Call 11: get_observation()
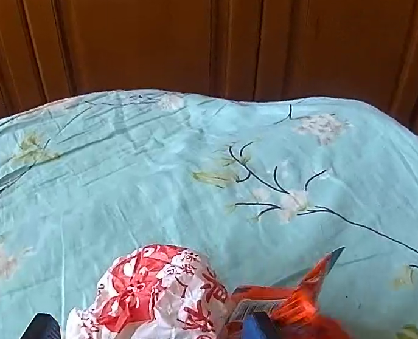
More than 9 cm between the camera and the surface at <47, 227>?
Yes
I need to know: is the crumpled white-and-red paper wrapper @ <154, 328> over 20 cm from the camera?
No
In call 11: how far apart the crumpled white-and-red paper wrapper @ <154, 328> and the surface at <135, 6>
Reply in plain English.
The crumpled white-and-red paper wrapper @ <154, 328> and the surface at <135, 6> are 66.0 cm apart.
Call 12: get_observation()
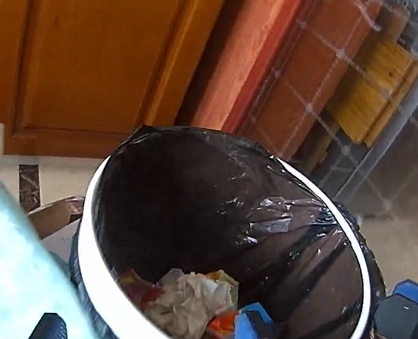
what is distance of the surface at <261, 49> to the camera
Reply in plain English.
The photo places the surface at <261, 49> at a depth of 72.2 cm.
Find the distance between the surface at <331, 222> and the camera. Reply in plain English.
Relative to the camera, the surface at <331, 222> sits at a depth of 29.2 cm.
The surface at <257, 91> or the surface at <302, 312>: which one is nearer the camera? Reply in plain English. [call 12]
Between the surface at <257, 91> and the surface at <302, 312>, the one that comes first in depth is the surface at <302, 312>.
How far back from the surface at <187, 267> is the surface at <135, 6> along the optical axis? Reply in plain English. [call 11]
The depth offset of the surface at <135, 6> relative to the surface at <187, 267> is 52.3 cm.
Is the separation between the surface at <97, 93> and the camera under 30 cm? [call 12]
No
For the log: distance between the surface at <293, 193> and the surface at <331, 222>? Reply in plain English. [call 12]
The vector from the surface at <293, 193> to the surface at <331, 222> has a length of 4.2 cm.
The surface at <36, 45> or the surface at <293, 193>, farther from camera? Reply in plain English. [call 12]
Looking at the surface at <36, 45> and the surface at <293, 193>, the one further back is the surface at <36, 45>.
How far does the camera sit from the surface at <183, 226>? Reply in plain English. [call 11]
From the lens, the surface at <183, 226> is about 21.1 cm away.
